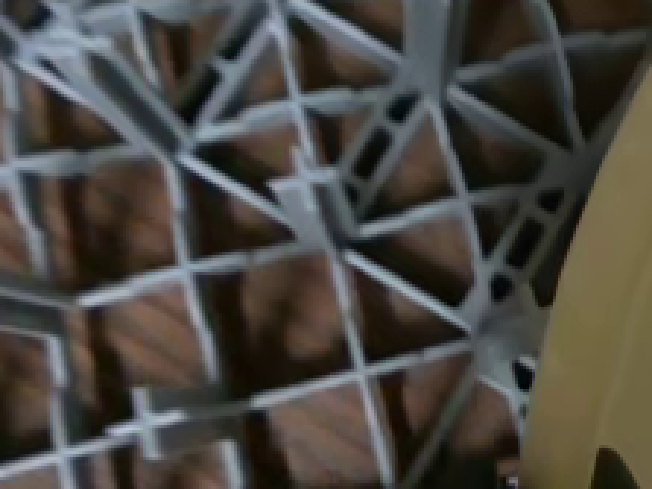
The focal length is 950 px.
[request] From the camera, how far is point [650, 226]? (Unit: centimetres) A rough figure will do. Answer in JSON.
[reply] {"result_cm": 7}
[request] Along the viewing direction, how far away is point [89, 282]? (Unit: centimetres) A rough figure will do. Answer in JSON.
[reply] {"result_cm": 27}
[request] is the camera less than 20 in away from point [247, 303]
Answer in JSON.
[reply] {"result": true}
